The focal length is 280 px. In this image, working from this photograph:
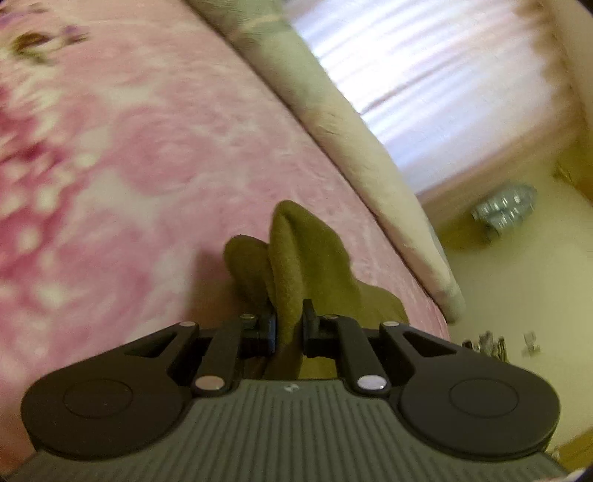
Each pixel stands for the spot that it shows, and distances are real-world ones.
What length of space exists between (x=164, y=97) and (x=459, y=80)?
82.47 inches

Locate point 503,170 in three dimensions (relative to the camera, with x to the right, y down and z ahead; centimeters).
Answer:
(182.0, -57.3, 180.5)

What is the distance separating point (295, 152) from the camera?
51.3 cm

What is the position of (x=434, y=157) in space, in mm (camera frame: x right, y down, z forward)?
(1124, -626, 1897)

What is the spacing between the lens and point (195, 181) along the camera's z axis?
0.233 metres

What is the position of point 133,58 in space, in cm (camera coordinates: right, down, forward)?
(-17.8, -20.2, 22.5)

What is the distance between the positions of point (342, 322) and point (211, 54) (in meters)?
0.519

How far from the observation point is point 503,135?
167.1cm

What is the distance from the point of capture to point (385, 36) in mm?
1402

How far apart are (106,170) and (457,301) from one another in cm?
135.6

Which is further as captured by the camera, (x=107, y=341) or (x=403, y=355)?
(x=107, y=341)

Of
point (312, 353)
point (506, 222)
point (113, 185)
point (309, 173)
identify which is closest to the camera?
point (312, 353)

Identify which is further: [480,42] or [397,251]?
[480,42]

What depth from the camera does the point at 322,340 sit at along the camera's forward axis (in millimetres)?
97

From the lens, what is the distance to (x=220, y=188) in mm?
259

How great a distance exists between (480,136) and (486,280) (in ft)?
3.950

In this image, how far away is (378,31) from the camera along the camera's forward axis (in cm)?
138.3

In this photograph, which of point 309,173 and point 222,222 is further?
point 309,173

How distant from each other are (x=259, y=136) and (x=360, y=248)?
307mm

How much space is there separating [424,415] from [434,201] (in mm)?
2383

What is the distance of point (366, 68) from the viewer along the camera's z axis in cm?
156.9

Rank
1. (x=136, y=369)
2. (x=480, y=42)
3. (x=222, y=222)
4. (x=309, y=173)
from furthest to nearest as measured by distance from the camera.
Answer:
(x=480, y=42) > (x=309, y=173) > (x=222, y=222) > (x=136, y=369)

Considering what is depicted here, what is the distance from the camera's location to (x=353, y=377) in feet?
0.201
